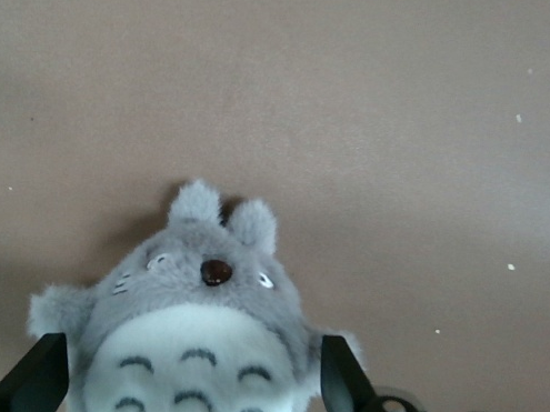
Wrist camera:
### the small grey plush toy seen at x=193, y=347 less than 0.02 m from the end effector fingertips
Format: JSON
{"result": false}

